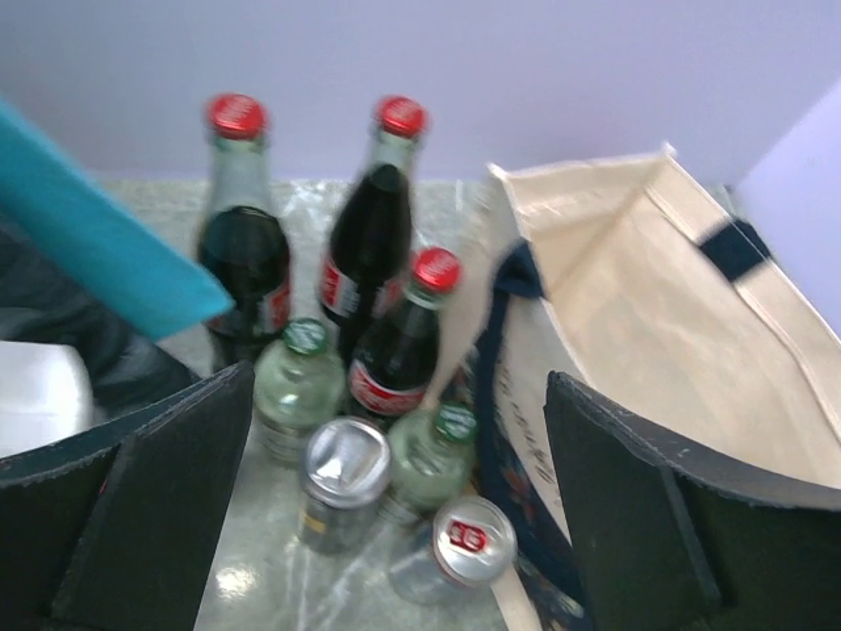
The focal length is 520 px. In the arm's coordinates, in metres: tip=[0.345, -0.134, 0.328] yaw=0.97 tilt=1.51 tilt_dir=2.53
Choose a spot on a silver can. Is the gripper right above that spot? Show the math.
Silver can: pixel (454, 555)
Spot straight below the gripper: (307, 569)
Error right in the picture: about 0.077 m
Error up in the picture: about -0.009 m, ignoring height (the point only appears above the landing spot because of the viewpoint)
Picture right, in the arm's axes = (cos(yaw), sin(yaw)) = (cos(0.97), sin(0.97)) = (0.565, 0.825)
Picture up, in the arm's axes = (-sin(yaw), cos(yaw)) = (-0.825, 0.565)
Move = error right * picture right + error up * picture up = 0.077 * (0.565, 0.825) + (-0.009) * (-0.825, 0.565) = (0.051, 0.058) m
Target = tip + move = (0.345, -0.134) + (0.051, 0.058) = (0.396, -0.076) m
Distance to move = sqrt(0.051^2 + 0.058^2) = 0.077 m
Lined up (within 0.02 m)? 0.077 >= 0.02, so no
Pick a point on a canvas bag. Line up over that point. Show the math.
Canvas bag: pixel (666, 308)
Spot straight below the gripper: (307, 569)
Error right in the picture: about 0.228 m
Error up in the picture: about 0.160 m
Picture right, in the arm's axes = (cos(yaw), sin(yaw)) = (cos(0.97), sin(0.97)) = (0.565, 0.825)
Picture up, in the arm's axes = (-sin(yaw), cos(yaw)) = (-0.825, 0.565)
Move = error right * picture right + error up * picture up = 0.228 * (0.565, 0.825) + 0.160 * (-0.825, 0.565) = (-0.003, 0.278) m
Target = tip + move = (0.345, -0.134) + (-0.003, 0.278) = (0.342, 0.144) m
Distance to move = sqrt((-0.003)^2 + 0.278^2) = 0.278 m
Lined up before the move (within 0.02 m)? 0.278 >= 0.02, so no
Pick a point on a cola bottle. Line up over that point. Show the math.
Cola bottle: pixel (243, 246)
Spot straight below the gripper: (307, 569)
Error right in the picture: about -0.071 m
Error up in the picture: about 0.130 m
Picture right, in the arm's axes = (cos(yaw), sin(yaw)) = (cos(0.97), sin(0.97)) = (0.565, 0.825)
Picture up, in the arm's axes = (-sin(yaw), cos(yaw)) = (-0.825, 0.565)
Move = error right * picture right + error up * picture up = -0.071 * (0.565, 0.825) + 0.130 * (-0.825, 0.565) = (-0.147, 0.015) m
Target = tip + move = (0.345, -0.134) + (-0.147, 0.015) = (0.198, -0.119) m
Distance to move = sqrt((-0.147)^2 + 0.015^2) = 0.148 m
Lined up before the move (within 0.02 m)? 0.148 >= 0.02, so no
